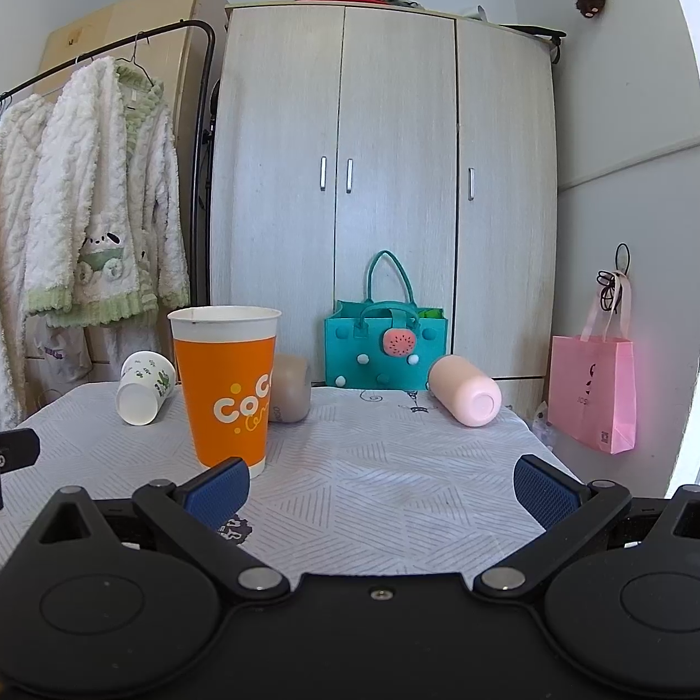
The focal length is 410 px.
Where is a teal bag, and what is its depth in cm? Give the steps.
Location: (387, 341)
Endpoints: (327, 318), (447, 321)
Size in the image = √((447 - 327)² + (321 - 318)²) = 120 px
Actual size ≈ 28.5 cm
Distance from the camera = focal length × actual size / size in the image = 410 × 28.5 / 120 = 97.4 cm
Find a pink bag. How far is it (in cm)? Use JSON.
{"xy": [594, 394], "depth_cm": 90.4}
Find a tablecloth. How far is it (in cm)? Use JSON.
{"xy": [403, 468], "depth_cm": 35.2}
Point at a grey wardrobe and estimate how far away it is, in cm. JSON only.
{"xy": [387, 175], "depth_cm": 107.2}
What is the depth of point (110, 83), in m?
0.60
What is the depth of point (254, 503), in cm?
28.6
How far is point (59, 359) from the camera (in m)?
1.09
